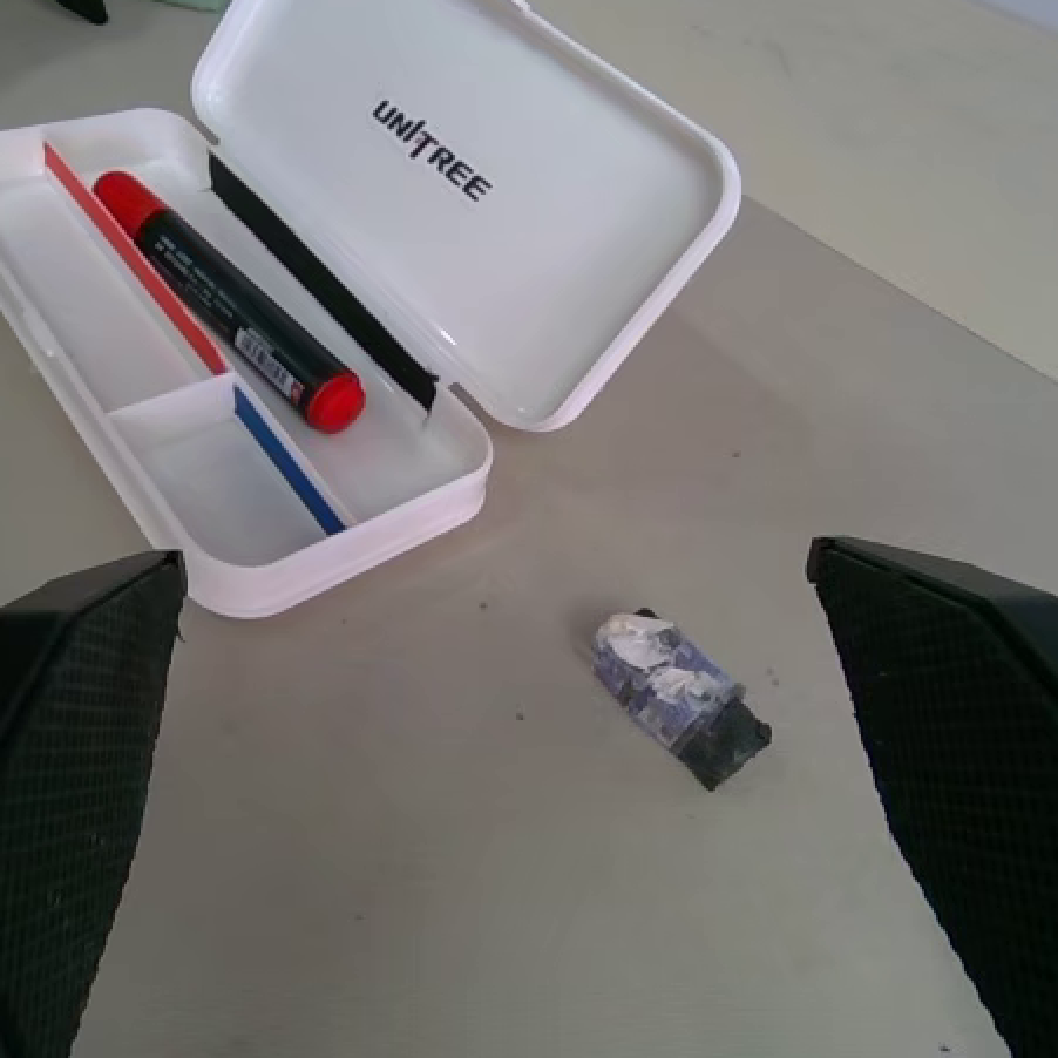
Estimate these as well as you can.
What's nearer the camera in this picture, the red marker or the small silvery block?
Options: the red marker | the small silvery block
the small silvery block
Give me the longest visible dimension of the small silvery block.
Options: 7 centimeters | 4 centimeters | 3 centimeters
4 centimeters
How broad is the small silvery block? Roughly is fine.
2 centimeters
Give the 3D distance separating the red marker and the small silvery block.
Options: 8 centimeters | 16 centimeters | 4 centimeters
16 centimeters
